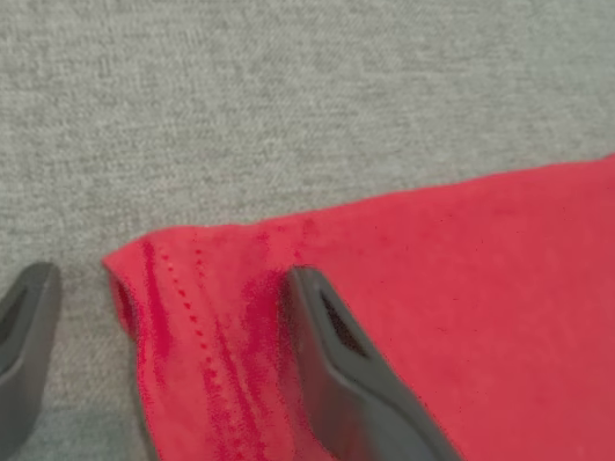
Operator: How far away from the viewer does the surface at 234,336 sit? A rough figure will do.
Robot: 10cm.
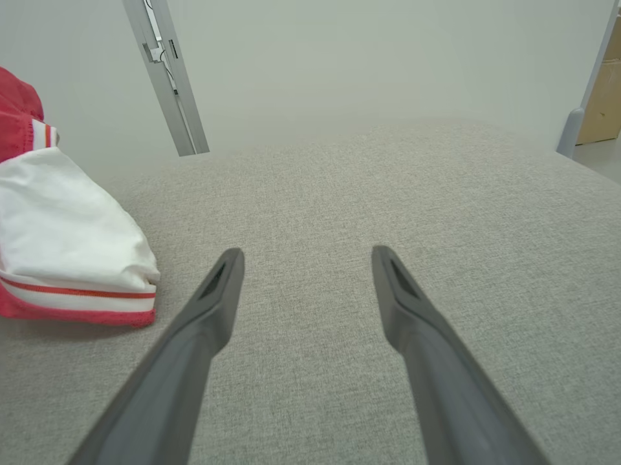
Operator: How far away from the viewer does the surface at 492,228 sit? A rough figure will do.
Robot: 27cm.
